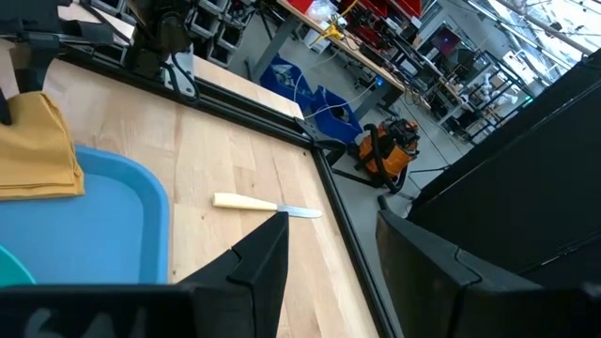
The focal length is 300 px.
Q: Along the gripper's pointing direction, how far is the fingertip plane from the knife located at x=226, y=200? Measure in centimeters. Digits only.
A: 28.5
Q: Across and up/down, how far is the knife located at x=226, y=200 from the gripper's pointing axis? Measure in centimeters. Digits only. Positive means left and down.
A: (+11.6, +13.2)
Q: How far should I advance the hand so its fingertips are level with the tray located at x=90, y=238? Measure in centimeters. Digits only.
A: 15.5
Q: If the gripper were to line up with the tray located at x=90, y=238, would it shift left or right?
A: left
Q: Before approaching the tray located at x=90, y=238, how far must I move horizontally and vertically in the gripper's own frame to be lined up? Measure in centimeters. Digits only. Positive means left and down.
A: (+21.8, +11.0)
